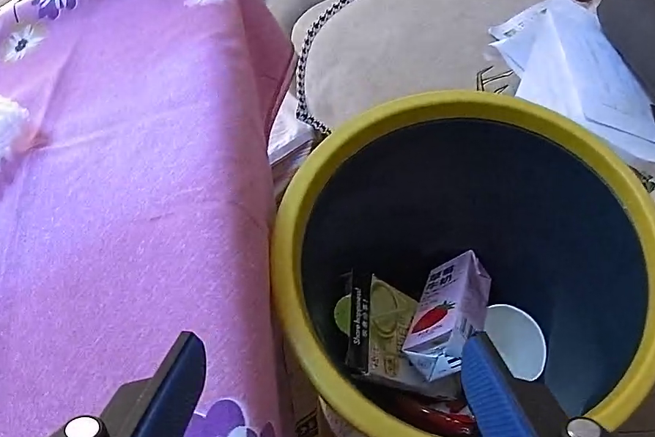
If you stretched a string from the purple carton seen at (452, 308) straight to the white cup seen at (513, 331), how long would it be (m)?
0.073 m
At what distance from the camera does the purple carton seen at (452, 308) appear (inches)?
13.2 in
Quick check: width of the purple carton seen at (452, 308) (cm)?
5.5 cm
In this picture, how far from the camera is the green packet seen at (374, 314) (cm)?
32.5 cm
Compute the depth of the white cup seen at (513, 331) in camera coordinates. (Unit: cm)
36.0 cm
